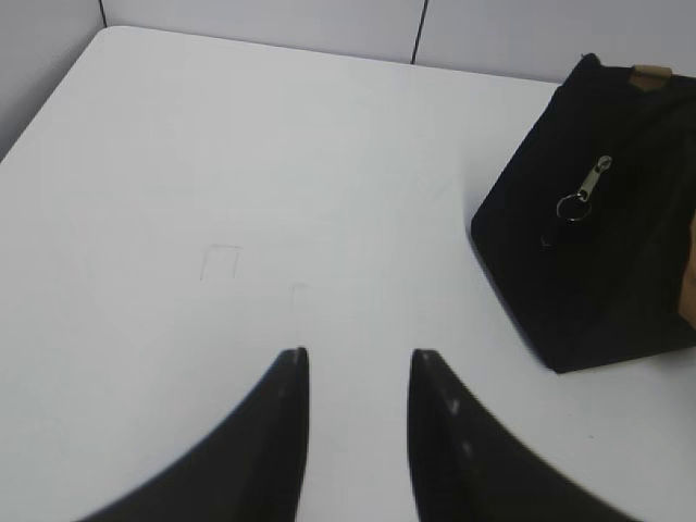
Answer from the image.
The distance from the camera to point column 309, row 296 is 439 millimeters.
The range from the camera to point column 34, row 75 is 598 millimeters.
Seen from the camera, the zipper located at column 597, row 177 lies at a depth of 354 millimeters.
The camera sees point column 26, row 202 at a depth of 485 millimeters.
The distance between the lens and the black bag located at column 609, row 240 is 348 millimeters.
